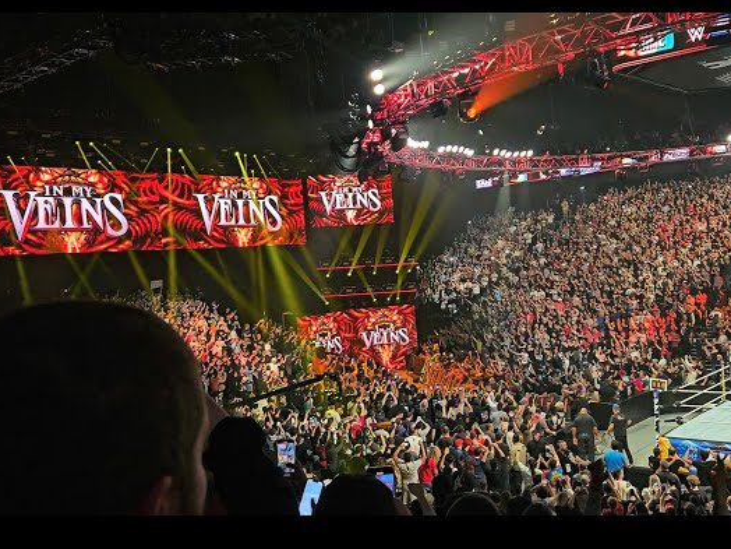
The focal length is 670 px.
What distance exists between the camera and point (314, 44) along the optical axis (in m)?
9.20

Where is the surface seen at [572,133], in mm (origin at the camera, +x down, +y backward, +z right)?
(-5397, -25666, 7935)

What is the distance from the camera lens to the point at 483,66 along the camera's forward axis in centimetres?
1228

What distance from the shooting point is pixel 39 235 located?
14.9 m

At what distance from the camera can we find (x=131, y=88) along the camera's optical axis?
16.0 m

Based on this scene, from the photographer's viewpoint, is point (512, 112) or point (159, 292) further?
point (512, 112)

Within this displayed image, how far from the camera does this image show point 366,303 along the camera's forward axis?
840 inches

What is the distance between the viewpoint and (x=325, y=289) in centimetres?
2077

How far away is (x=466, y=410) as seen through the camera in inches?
446

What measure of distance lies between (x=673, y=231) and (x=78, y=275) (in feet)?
54.5

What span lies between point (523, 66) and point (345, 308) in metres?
10.9

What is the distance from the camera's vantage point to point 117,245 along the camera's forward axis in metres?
16.2

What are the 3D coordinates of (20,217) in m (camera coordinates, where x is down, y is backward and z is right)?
(-1.23, -14.58, -7.43)

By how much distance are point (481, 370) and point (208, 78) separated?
32.9ft

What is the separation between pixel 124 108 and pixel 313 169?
18.9 ft

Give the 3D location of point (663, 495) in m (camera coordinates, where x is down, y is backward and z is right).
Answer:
(2.32, -7.10, 3.13)

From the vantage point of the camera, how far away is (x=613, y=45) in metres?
10.1

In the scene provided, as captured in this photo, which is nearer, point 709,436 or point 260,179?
point 709,436

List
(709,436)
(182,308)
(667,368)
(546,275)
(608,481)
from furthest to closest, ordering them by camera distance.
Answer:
(546,275)
(182,308)
(667,368)
(709,436)
(608,481)

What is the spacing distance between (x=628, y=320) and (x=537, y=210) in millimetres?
11275

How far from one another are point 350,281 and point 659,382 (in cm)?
1064

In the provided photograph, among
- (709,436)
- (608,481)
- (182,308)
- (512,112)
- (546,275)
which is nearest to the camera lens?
(608,481)

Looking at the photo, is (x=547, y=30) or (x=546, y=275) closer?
(x=547, y=30)
